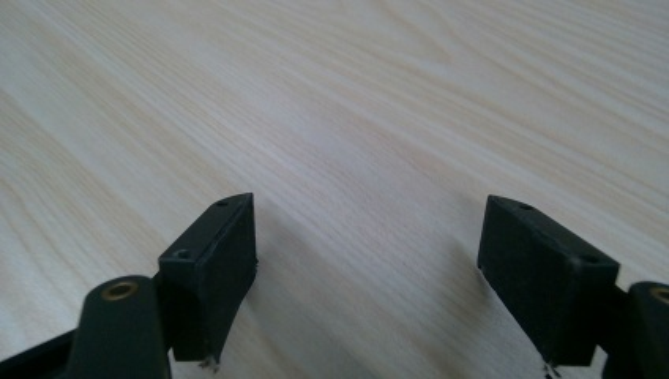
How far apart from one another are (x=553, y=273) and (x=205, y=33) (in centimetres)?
15.9

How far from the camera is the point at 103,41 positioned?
149mm

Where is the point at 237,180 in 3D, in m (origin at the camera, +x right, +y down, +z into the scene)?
(-0.033, -0.003, 0.119)

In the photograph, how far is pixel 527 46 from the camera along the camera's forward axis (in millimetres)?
157

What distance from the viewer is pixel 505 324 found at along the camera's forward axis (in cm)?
9.9

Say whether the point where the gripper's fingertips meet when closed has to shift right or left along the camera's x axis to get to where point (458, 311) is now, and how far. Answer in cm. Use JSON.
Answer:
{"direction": "right", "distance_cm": 2.8}

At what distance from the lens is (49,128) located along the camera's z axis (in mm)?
126

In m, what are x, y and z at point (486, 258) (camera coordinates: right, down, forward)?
(0.045, 0.020, 0.101)

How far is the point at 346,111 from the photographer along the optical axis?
0.135 meters

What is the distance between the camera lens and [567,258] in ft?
0.204

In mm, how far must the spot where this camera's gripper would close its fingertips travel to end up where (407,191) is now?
19

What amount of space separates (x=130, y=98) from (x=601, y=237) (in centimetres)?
17.9

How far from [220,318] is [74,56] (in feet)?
0.467

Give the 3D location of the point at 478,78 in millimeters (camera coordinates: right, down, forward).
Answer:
(62, -48, 147)

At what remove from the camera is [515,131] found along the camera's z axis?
13.4 centimetres

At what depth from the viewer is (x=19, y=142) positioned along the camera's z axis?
12.3cm

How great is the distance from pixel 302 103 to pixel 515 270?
9.6 centimetres

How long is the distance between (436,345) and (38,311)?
0.369 ft

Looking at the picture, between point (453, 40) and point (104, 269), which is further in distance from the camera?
point (453, 40)

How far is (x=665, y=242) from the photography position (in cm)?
11.3

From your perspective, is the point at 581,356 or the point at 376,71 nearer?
the point at 581,356

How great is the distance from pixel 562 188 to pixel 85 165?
169 millimetres

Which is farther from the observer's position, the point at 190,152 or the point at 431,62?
the point at 431,62

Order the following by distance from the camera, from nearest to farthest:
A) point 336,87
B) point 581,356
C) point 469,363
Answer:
point 581,356 < point 469,363 < point 336,87

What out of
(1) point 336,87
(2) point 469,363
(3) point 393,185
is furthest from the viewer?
(1) point 336,87

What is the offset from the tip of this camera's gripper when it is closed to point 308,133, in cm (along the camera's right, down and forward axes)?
(-1.8, -2.8, 1.7)

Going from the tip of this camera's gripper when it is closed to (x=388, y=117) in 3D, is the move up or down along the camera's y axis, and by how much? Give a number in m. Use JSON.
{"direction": "up", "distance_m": 0.035}
